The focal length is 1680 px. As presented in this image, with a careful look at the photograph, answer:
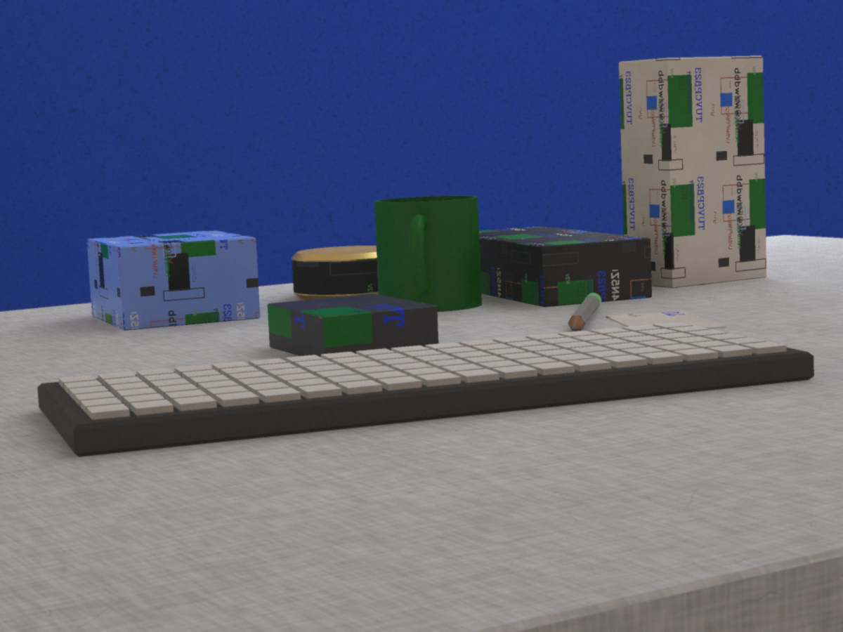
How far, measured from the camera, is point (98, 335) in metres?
1.12

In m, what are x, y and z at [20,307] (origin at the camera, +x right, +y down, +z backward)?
(-1.118, -0.024, -4.676)

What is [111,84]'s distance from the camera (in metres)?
4.64

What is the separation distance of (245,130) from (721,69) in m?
3.54

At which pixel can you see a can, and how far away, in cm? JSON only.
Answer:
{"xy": [335, 272], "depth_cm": 125.9}

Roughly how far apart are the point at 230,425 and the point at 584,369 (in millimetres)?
173

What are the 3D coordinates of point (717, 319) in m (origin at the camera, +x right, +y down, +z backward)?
(0.187, 0.002, -1.062)

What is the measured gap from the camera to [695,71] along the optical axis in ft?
4.09

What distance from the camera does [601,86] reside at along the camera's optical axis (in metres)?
4.84

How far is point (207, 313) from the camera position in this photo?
1157mm

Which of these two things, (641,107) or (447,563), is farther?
(641,107)

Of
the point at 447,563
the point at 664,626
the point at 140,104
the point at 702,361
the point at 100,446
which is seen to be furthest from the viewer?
the point at 140,104

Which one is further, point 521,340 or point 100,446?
point 521,340

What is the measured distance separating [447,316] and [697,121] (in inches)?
10.33

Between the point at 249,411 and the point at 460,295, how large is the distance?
1.505 feet

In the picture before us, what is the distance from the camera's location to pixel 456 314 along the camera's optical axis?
1.15m

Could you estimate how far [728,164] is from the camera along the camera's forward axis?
1.27m

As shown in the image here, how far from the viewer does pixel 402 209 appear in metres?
1.16
